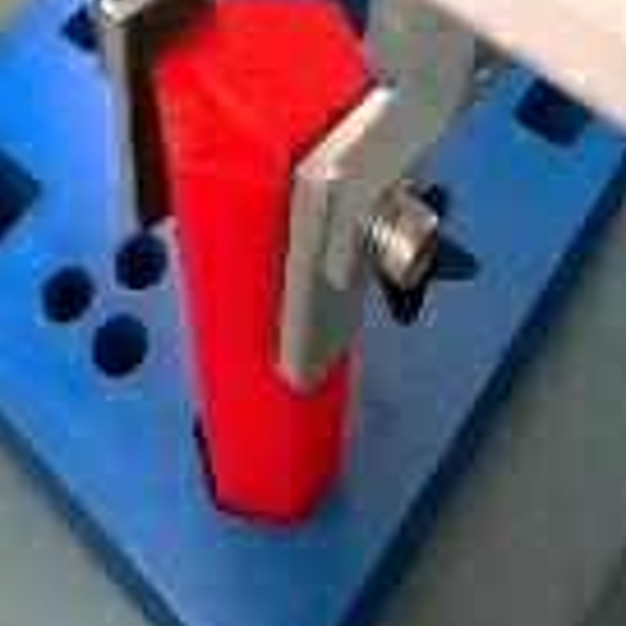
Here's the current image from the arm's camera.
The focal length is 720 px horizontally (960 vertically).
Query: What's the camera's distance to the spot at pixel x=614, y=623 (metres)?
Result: 0.224 m
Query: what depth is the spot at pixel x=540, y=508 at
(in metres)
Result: 0.255 m
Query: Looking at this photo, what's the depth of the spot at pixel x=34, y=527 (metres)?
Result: 0.249 m
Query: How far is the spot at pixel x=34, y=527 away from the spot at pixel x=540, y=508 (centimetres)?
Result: 17.9 cm
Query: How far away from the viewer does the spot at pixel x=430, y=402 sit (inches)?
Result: 8.6 in
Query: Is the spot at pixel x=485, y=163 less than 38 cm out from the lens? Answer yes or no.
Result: Yes
